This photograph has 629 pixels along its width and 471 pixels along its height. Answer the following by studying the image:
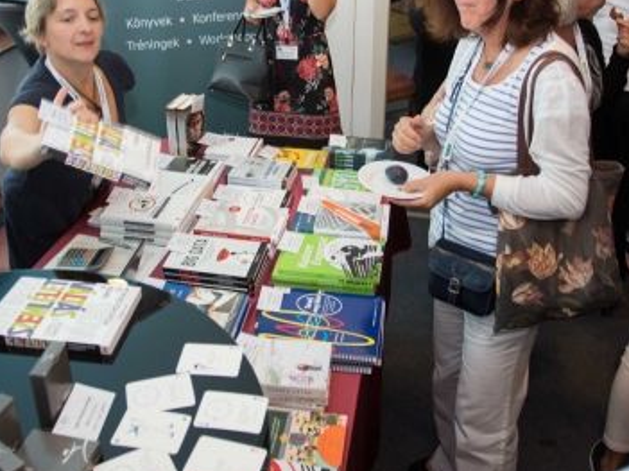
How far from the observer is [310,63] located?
304 centimetres

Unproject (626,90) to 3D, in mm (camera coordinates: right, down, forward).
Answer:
(1405, -663, 2966)

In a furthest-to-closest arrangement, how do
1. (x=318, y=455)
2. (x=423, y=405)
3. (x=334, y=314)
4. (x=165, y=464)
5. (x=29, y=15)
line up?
1. (x=423, y=405)
2. (x=29, y=15)
3. (x=334, y=314)
4. (x=318, y=455)
5. (x=165, y=464)

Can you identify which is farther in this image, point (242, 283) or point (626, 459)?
point (626, 459)

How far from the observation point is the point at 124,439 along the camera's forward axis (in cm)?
127

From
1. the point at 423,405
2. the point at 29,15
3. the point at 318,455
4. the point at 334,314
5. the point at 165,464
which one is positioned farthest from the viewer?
the point at 423,405

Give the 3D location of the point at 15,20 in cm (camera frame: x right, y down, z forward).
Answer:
(-174, -125, 369)

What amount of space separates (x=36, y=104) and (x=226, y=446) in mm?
1350

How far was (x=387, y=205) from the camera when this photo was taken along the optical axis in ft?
6.99

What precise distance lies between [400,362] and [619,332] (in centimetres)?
106

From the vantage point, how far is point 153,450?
1250mm

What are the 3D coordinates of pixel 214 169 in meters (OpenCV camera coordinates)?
(-0.36, -0.24, 2.32)

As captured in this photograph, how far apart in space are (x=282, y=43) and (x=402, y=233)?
1.14m

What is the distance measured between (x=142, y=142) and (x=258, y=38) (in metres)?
1.30

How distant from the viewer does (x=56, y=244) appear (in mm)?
2112

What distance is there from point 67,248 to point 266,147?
0.91 m

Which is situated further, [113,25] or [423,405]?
[113,25]

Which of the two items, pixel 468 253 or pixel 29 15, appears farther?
pixel 29 15

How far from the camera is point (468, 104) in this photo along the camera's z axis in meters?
1.69

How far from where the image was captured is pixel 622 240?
3.28 metres

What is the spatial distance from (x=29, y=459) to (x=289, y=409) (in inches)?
23.3

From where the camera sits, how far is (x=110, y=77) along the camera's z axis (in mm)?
2411

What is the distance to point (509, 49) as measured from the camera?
1.60 metres
